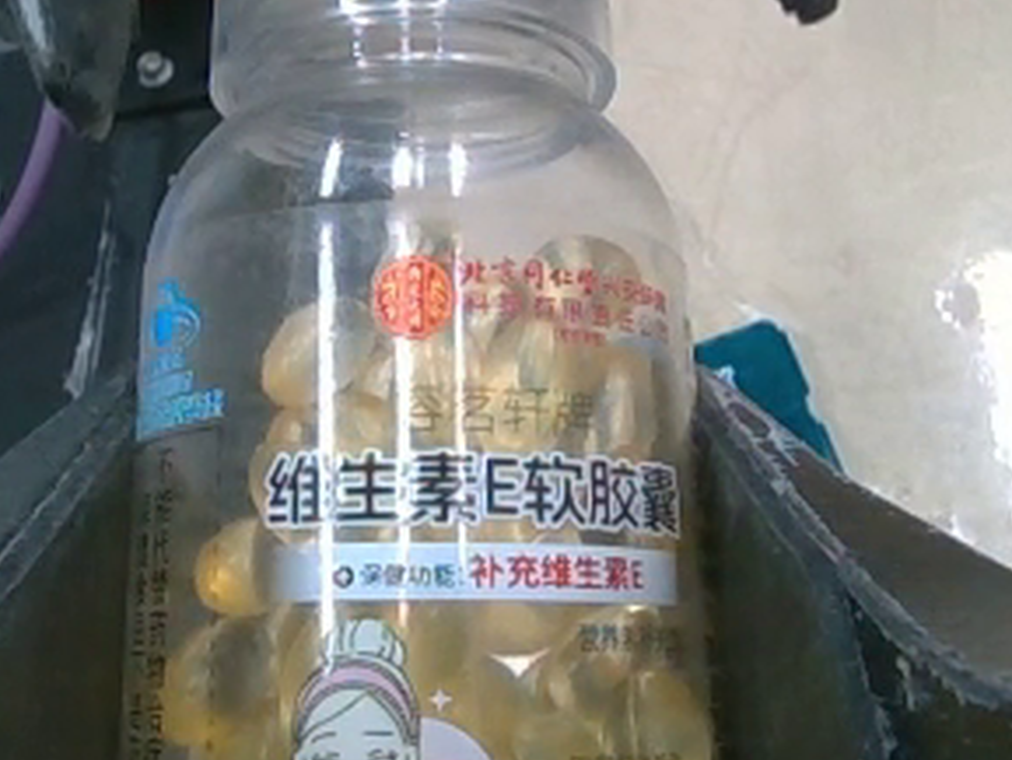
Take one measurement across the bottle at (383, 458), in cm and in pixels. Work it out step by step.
True span ≈ 4.6 cm
Edges: (138, 458), (688, 458)
Span in pixels = 688 - 138 = 550 px
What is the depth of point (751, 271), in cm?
41.2
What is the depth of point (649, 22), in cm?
47.5
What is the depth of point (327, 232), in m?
0.110
